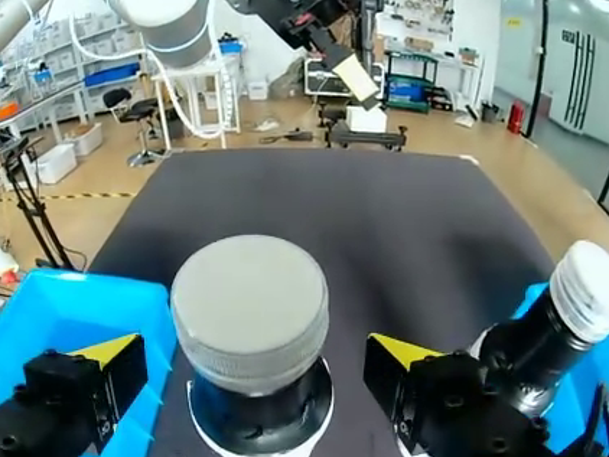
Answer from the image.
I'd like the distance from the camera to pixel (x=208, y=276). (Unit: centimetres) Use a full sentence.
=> The distance between the lens and pixel (x=208, y=276) is 7.0 cm.
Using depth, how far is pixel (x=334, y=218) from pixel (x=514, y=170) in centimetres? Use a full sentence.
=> As the crow flies, pixel (x=334, y=218) to pixel (x=514, y=170) is 280.3 cm.
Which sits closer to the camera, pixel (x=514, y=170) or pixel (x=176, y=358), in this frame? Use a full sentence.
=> Between pixel (x=514, y=170) and pixel (x=176, y=358), the lens is nearest to pixel (x=176, y=358).
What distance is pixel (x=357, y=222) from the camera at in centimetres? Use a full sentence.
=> The scene depth at pixel (x=357, y=222) is 42.0 cm.
